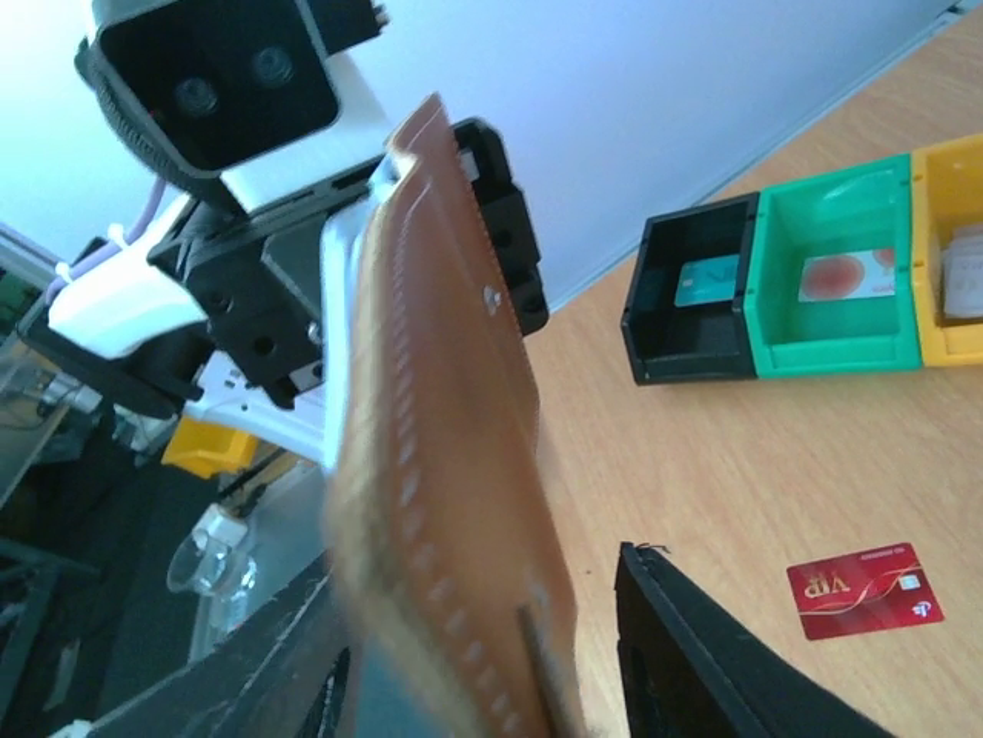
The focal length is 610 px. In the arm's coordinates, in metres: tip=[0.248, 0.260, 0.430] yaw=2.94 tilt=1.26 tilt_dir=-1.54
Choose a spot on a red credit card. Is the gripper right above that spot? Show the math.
Red credit card: at (868, 591)
Going straight down, the gripper lands: below the image
Gap right in the image: about 0.029 m
Gap up in the image: about 0.127 m
Image right, in the arm's axes = (cos(yaw), sin(yaw)) = (cos(2.94), sin(2.94)) = (-0.980, 0.200)
Image up, in the arm's axes = (-sin(yaw), cos(yaw)) = (-0.200, -0.980)
Move = gap right * image right + gap up * image up = 0.029 * (-0.980, 0.200) + 0.127 * (-0.200, -0.980) = (-0.054, -0.119) m
Target = tip + move = (0.248, 0.260) + (-0.054, -0.119) = (0.194, 0.141) m
Length of the move = sqrt((-0.054)^2 + (-0.119)^2) = 0.131 m
Lined up (within 0.02 m)? 0.131 >= 0.02, so no
